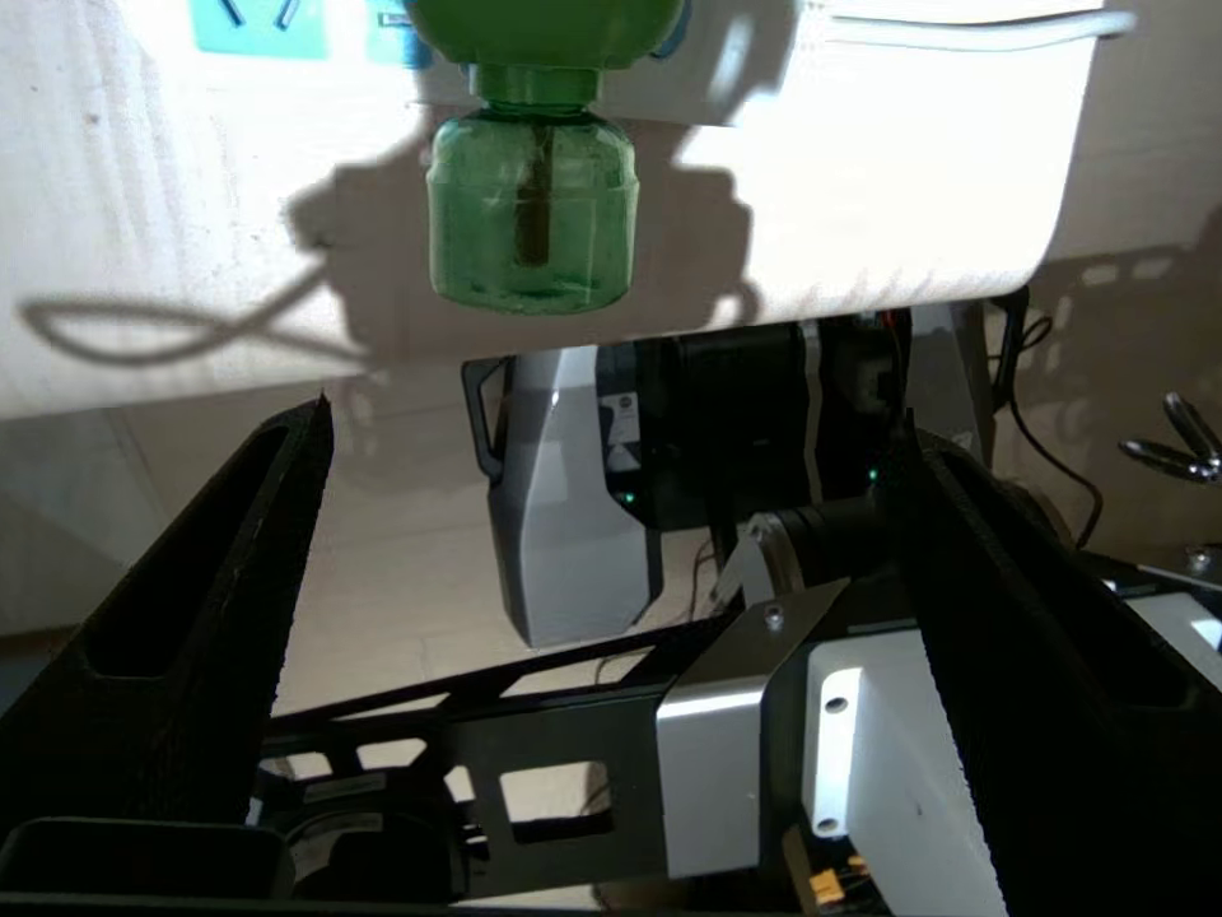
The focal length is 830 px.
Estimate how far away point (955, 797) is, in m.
0.38
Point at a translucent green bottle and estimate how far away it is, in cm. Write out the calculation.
Pixel: (531, 180)
Endpoints: (527, 313), (538, 68)
Size in pixels = √((538 - 527)² + (313 - 68)²) = 245 px
True size ≈ 4.8 cm
Distance from the camera = focal length × true size / size in pixels = 830 × 4.8 / 245 = 16.3 cm
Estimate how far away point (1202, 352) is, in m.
1.21
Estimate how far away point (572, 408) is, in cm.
95.0
